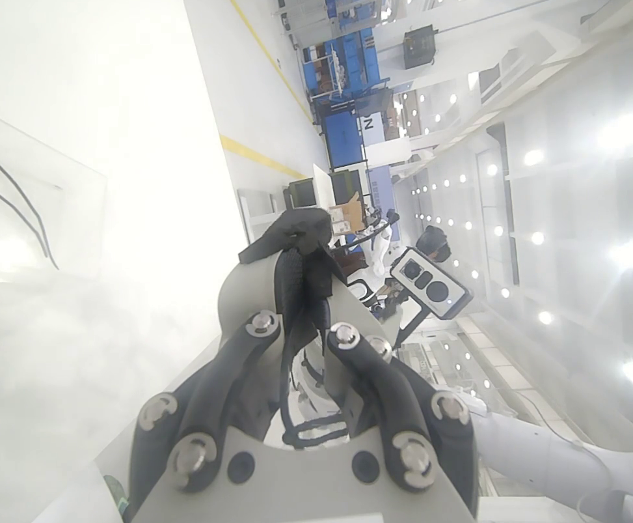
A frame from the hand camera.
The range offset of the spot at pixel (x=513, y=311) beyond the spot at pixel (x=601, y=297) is 148cm.
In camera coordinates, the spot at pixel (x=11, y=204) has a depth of 21cm.
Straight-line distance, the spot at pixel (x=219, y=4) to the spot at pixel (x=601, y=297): 550cm.
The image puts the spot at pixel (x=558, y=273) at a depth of 452cm.
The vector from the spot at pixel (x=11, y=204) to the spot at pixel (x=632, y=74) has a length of 549cm.
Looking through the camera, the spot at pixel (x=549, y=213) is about 459cm away.
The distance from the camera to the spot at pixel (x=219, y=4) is 237cm.
